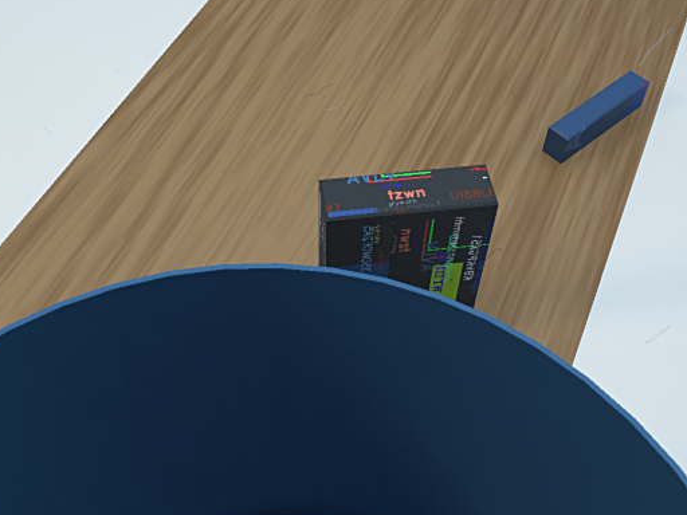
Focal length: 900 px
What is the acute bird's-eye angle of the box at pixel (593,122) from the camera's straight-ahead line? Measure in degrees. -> about 47 degrees
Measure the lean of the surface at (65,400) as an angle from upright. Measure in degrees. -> about 2 degrees
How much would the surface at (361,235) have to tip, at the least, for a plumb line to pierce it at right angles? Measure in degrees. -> about 90 degrees
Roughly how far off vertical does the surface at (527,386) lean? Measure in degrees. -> about 2 degrees
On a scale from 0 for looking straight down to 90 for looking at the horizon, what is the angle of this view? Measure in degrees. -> about 38 degrees
